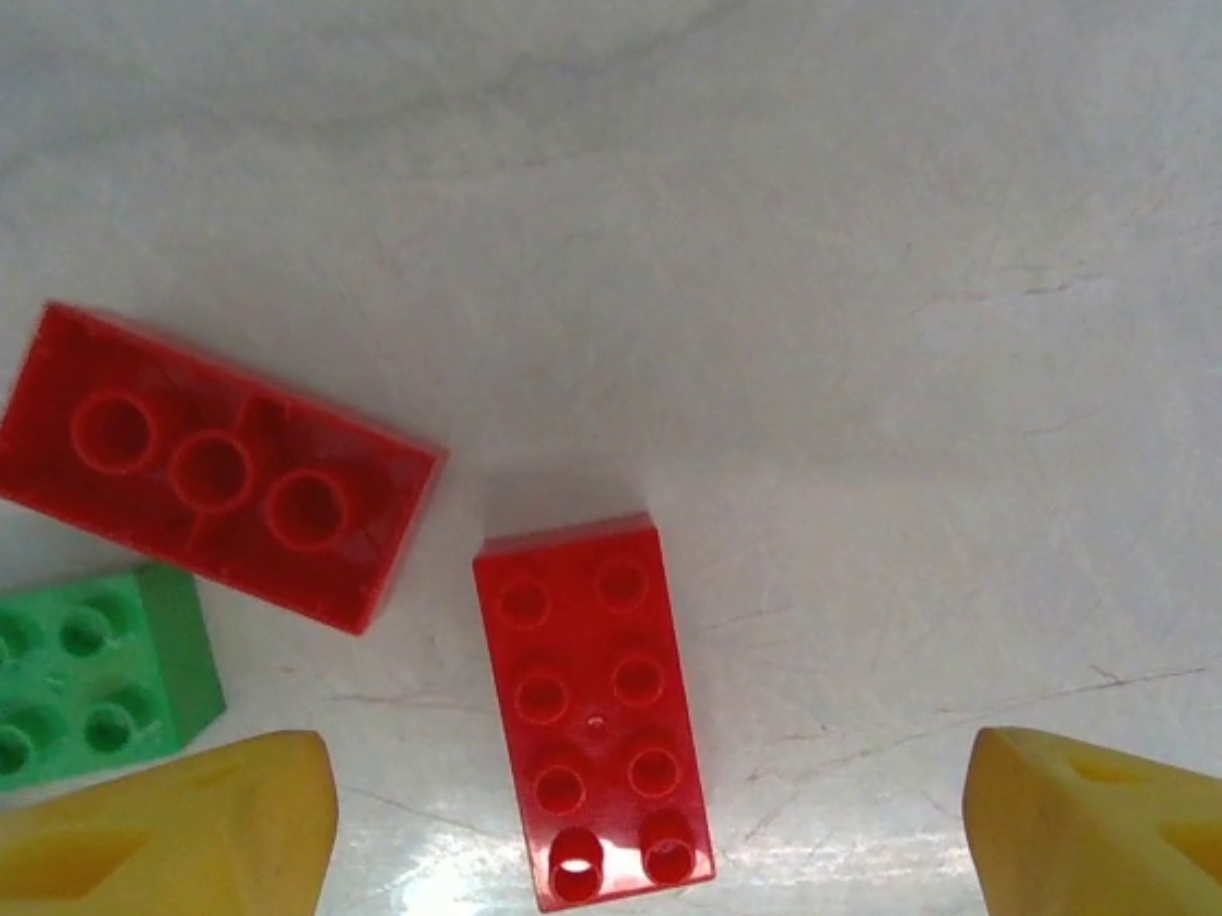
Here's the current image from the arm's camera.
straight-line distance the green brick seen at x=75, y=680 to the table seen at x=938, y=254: 16.8 cm
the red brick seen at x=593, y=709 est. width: 3.1 cm
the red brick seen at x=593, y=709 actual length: 6.4 cm
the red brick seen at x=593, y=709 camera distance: 14.6 cm
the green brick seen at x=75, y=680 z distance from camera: 13.8 cm
